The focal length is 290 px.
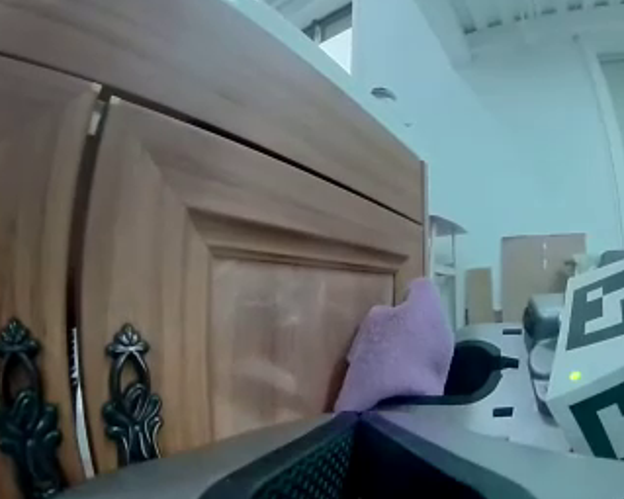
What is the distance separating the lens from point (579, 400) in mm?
71

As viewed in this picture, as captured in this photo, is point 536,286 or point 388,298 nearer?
point 388,298

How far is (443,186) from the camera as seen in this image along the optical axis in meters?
2.219

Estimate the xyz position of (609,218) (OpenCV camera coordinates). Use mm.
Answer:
(1979, -247, 1409)

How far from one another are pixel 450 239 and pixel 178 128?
2.286 meters

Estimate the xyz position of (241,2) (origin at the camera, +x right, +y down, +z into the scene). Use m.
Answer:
(-0.040, -0.129, 0.131)

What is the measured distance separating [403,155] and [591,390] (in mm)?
240

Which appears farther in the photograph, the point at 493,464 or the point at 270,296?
the point at 270,296

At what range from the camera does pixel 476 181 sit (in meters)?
2.053

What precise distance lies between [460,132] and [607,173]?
1.167m

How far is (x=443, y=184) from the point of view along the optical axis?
2.220 metres

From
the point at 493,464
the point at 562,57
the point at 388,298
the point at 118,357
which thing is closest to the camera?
the point at 493,464

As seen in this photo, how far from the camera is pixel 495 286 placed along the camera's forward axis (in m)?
1.895

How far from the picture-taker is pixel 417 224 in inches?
10.94

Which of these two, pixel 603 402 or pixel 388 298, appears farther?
pixel 388 298

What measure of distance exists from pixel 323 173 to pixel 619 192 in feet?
7.852

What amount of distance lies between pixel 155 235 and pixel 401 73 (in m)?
3.127

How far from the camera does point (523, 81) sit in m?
1.833

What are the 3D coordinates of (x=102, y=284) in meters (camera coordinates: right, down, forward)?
(-0.068, 0.010, 0.087)

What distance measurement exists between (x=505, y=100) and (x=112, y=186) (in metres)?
2.697

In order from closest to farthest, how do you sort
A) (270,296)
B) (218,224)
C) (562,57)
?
1. (218,224)
2. (270,296)
3. (562,57)

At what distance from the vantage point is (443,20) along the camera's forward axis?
6.095 ft

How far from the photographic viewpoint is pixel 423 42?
2.425 metres
